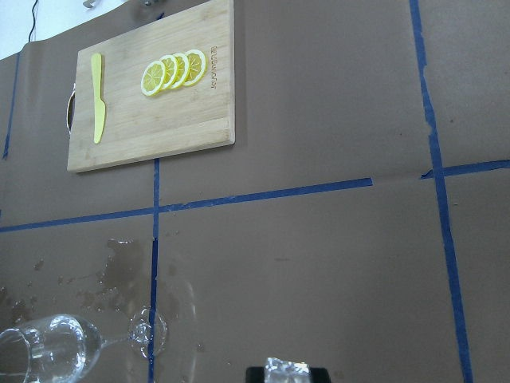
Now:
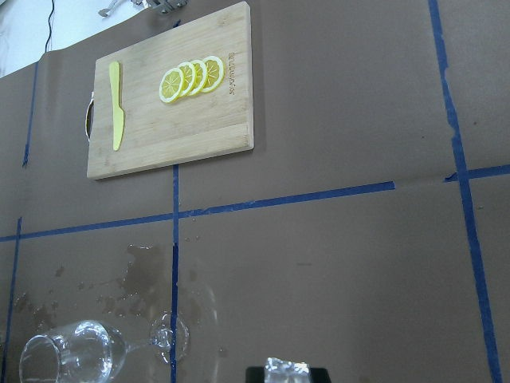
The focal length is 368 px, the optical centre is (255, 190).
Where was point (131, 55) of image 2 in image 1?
[113, 47]
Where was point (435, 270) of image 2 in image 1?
[410, 266]
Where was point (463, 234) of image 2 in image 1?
[437, 230]
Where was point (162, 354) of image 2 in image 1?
[141, 349]
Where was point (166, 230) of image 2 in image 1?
[146, 225]
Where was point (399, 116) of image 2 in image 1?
[378, 113]
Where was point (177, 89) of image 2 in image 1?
[158, 82]
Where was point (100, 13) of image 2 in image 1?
[84, 4]
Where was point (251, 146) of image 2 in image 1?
[232, 140]
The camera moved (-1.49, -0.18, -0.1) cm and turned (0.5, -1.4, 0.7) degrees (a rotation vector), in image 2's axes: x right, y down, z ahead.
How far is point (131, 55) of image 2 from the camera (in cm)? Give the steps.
Same point in image 1: (113, 47)
Lens distortion: small
Corrected for the turn = (113, 47) rotated by (-0.5, 1.4, -0.7) degrees = (122, 54)
Disparity in x = 122 - 131 = -9 px, too small to triangulate
Depth by eye ~ 67.0 cm
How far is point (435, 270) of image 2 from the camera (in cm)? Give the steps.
Same point in image 1: (410, 266)
Lens distortion: small
Corrected for the turn = (410, 266) rotated by (-0.5, 1.4, -0.7) degrees = (422, 268)
Disparity in x = 422 - 435 = -13 px
Pixels from centre = 422 - 255 = 167 px
Depth = (focal length * move right - pixels from centre * move ahead) / disparity = (368 * (-1.49) - 167 * (-0.1)) / (-13) = (-548.32 - (-16.7)) / (-13) = -531.62 / (-13) = 40.9 cm
